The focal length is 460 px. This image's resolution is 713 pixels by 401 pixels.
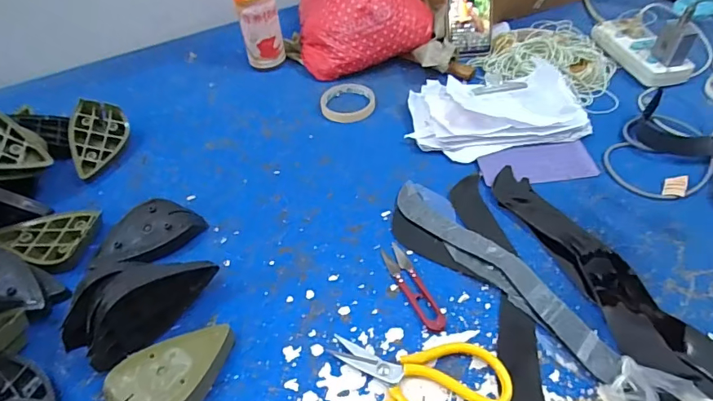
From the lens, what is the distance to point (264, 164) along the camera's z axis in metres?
0.65

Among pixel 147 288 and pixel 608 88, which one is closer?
pixel 147 288

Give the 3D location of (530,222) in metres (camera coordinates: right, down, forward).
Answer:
(0.207, 0.027, 0.542)

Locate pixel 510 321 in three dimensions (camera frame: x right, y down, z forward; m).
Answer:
(0.154, 0.121, 0.456)

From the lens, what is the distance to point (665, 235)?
0.52 metres

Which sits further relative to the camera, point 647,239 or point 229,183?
point 229,183

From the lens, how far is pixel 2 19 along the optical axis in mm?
779

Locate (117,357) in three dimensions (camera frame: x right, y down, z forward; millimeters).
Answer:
(-233, 154, 446)

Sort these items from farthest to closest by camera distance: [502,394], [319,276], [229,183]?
[229,183]
[319,276]
[502,394]

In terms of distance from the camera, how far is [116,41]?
86.8 centimetres

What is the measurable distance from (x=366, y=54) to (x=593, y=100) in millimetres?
357

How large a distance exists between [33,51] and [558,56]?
89.5 centimetres

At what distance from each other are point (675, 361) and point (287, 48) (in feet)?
2.37

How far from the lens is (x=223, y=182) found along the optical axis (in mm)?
631

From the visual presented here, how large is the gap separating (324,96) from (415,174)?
221mm

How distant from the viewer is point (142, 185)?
2.089ft

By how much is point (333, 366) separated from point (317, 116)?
0.40 metres

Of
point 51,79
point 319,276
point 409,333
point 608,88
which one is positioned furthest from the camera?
point 51,79

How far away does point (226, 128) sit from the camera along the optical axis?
2.335 ft

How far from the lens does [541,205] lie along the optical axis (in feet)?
1.83

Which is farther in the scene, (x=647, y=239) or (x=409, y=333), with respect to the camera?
(x=647, y=239)

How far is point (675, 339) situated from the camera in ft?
1.47

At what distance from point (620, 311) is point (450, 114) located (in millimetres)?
324
